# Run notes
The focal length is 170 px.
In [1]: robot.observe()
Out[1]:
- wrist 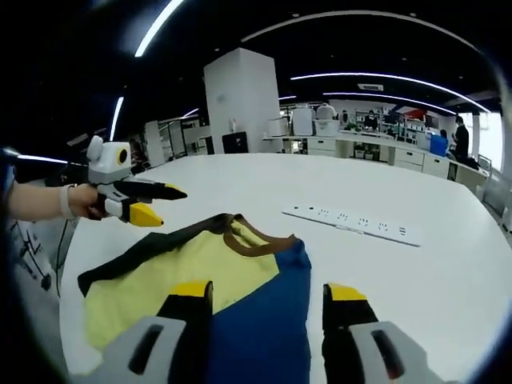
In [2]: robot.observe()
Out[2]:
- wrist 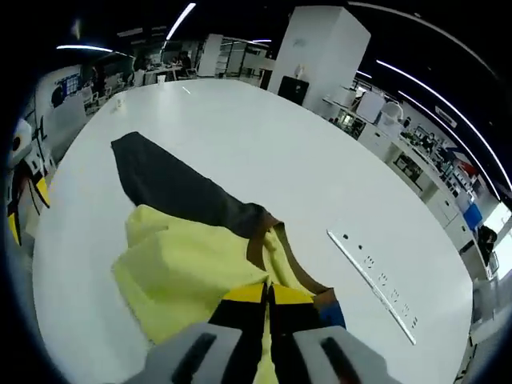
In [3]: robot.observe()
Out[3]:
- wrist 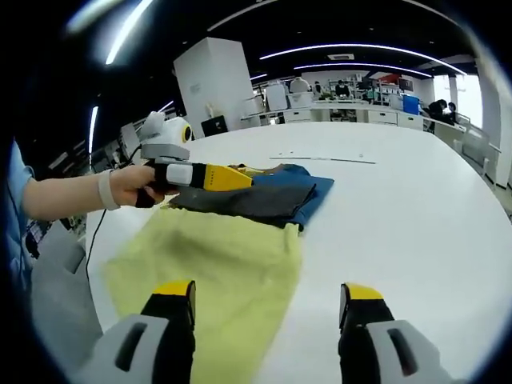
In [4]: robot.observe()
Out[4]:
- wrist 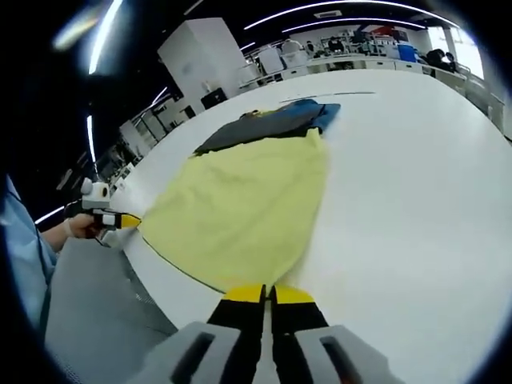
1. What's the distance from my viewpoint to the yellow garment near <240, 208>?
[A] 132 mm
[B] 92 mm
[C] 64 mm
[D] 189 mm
D
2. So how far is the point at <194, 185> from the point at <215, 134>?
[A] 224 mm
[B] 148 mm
A
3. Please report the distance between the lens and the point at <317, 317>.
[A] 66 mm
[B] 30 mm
A
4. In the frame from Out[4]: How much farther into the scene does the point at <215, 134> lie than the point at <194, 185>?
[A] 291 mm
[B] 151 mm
B
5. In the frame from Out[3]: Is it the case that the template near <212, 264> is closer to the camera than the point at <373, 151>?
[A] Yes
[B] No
A
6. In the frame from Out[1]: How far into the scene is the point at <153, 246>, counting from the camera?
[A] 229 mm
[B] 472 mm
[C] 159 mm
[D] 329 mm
A
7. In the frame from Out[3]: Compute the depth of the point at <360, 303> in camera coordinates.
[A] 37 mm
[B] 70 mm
B
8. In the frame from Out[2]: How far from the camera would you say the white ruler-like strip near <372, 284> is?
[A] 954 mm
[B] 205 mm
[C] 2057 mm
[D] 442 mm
B
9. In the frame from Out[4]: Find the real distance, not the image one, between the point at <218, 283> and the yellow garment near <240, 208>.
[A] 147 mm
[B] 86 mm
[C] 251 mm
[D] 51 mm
B
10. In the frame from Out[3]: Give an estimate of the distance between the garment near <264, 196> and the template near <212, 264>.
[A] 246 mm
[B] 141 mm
B
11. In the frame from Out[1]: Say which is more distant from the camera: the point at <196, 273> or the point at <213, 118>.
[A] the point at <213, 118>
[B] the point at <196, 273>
A
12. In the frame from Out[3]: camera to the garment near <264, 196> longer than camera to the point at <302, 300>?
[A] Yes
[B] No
A
